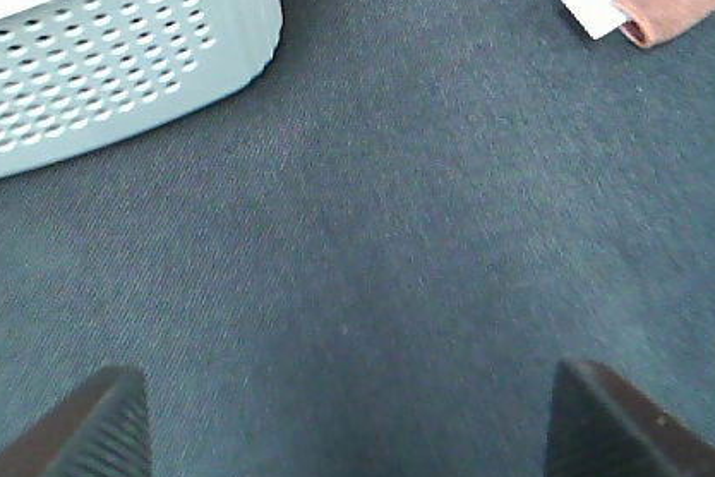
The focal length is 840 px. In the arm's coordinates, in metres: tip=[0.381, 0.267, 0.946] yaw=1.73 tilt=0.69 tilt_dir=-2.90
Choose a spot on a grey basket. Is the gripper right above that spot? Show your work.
Grey basket: at (36, 71)
Where the gripper would land: (367, 460)
Error right in the picture ≈ -0.108 m
Error up in the picture ≈ 0.120 m
Picture right, in the arm's axes = (cos(yaw), sin(yaw)) = (cos(1.73), sin(1.73)) = (-0.159, 0.987)
Picture up, in the arm's axes = (-sin(yaw), cos(yaw)) = (-0.987, -0.159)
Move = error right × picture right + error up × picture up = -0.108 × (-0.159, 0.987) + 0.120 × (-0.987, -0.159) = (-0.101, -0.126) m
New position = tip + move = (0.381, 0.267) + (-0.101, -0.126) = (0.280, 0.141) m
Distance to move = √((-0.101)² + (-0.126)²) = 0.161 m
Lined up (within 0.02 m)? 0.161 ≥ 0.02, so no
